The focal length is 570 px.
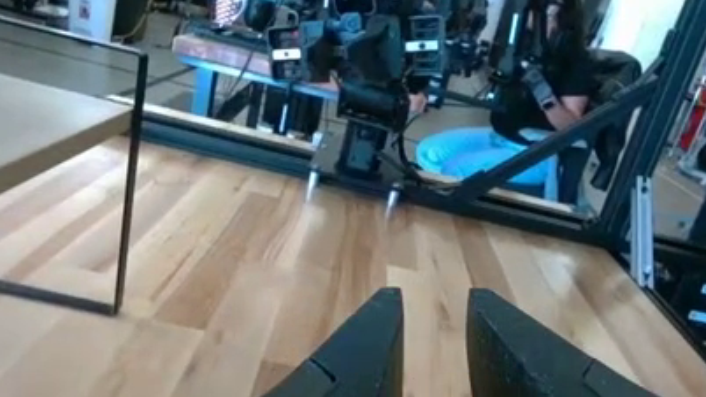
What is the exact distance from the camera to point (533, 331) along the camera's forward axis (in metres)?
0.083

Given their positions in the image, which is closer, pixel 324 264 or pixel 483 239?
pixel 324 264

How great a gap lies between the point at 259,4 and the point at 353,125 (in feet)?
4.306

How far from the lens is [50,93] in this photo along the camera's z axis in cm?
33.0

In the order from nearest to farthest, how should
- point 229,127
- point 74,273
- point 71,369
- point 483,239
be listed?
1. point 71,369
2. point 74,273
3. point 483,239
4. point 229,127

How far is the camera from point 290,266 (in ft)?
1.720

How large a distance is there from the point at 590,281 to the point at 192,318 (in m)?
0.457

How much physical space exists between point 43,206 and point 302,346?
284 mm

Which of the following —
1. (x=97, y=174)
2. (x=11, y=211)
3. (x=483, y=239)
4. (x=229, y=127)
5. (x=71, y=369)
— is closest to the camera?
(x=71, y=369)

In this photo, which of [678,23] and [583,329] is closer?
[583,329]

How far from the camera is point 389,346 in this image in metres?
0.077

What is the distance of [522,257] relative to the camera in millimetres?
671

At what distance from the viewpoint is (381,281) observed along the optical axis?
533 millimetres

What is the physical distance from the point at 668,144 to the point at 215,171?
585 millimetres

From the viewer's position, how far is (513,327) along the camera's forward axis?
84 mm

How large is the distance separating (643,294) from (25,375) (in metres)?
0.615

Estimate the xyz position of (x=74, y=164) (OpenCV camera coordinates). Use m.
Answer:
(-0.299, -0.036, 0.633)

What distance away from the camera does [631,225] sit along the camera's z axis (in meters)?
0.744

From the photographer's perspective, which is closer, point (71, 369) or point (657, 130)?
point (71, 369)

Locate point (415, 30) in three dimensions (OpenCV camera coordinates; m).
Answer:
(0.064, -0.168, 0.574)

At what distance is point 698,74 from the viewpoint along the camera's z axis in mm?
693

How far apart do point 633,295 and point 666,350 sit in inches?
4.64

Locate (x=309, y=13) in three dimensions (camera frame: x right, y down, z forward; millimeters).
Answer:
(-44, -193, 604)
